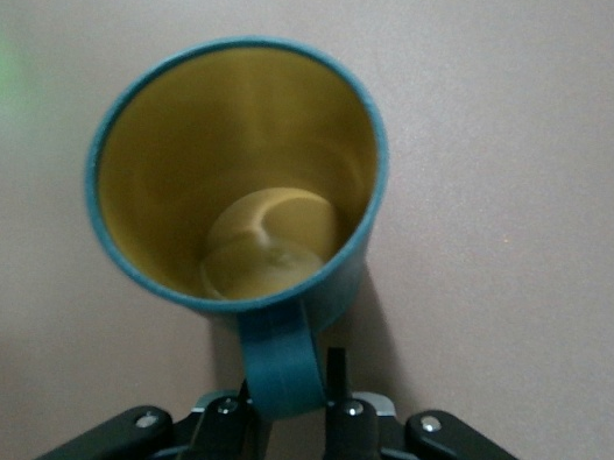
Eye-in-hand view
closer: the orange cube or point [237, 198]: no orange cube in this image
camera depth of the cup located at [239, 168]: 181 millimetres
